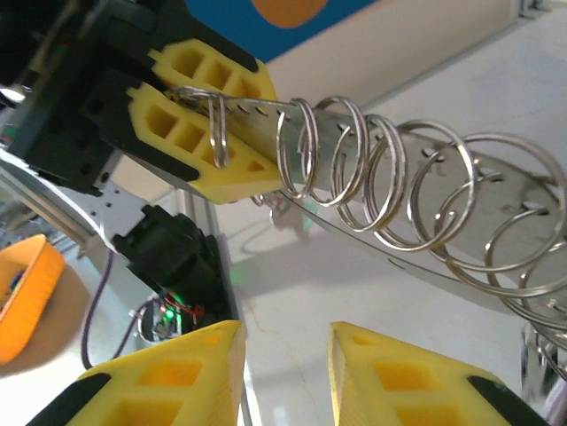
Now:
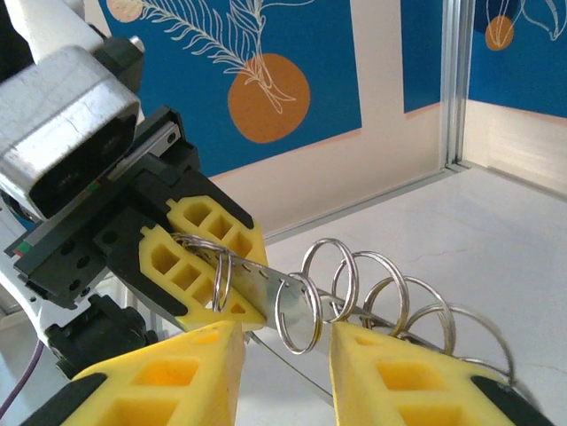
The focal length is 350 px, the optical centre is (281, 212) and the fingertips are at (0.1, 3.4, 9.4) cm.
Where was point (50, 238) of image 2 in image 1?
[32, 117]
